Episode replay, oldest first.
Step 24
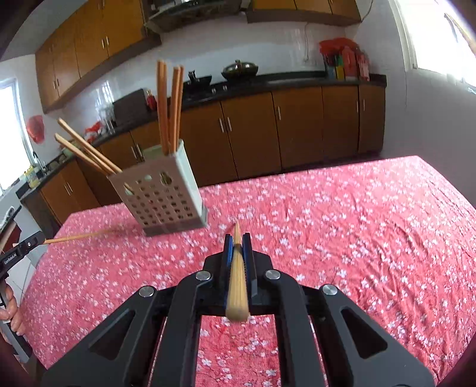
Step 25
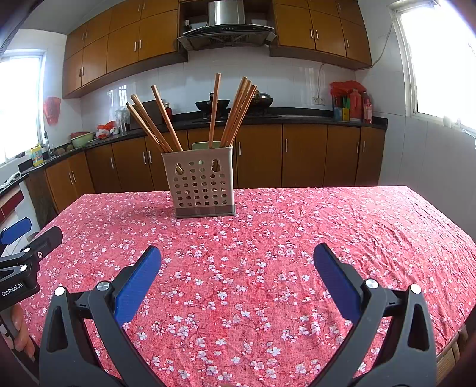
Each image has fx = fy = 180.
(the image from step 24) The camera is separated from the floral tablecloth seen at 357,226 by 244 millimetres.
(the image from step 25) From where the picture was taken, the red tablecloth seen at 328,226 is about 324 millimetres away.
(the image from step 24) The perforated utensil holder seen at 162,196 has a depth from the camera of 271 millimetres.
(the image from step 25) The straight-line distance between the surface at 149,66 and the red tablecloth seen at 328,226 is 2085 millimetres.
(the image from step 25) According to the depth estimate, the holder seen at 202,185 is 347 millimetres from the camera.
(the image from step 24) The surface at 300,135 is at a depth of 1362 millimetres.
